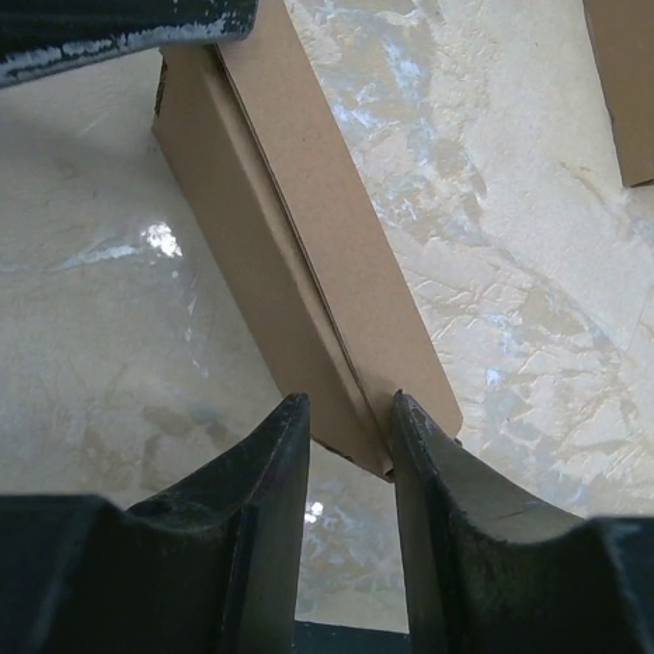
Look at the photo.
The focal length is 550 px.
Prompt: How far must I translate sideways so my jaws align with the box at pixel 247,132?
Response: left: 2.5 centimeters

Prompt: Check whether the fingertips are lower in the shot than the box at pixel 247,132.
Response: yes

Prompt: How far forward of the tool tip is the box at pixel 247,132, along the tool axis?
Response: 4.5 centimeters

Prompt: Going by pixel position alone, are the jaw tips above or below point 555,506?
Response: above

